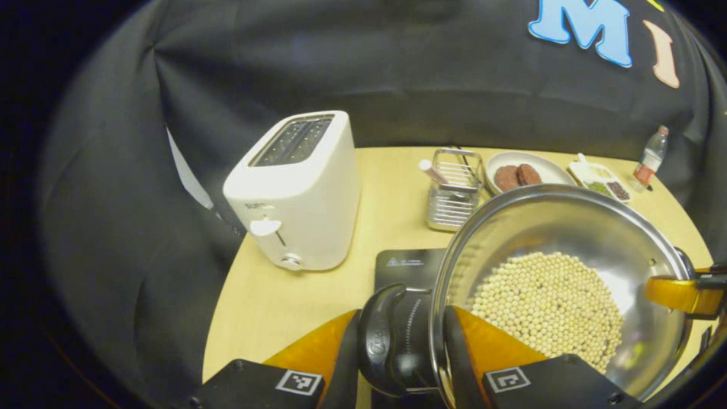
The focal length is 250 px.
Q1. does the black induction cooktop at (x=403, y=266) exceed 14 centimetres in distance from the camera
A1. Yes.

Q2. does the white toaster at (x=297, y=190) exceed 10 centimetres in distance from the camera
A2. Yes.

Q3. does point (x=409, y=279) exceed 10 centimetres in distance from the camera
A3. Yes.

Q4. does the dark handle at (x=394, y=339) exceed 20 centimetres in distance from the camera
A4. No.

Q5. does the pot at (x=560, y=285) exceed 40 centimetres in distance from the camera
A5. No.

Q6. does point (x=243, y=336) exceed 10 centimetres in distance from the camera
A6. Yes.

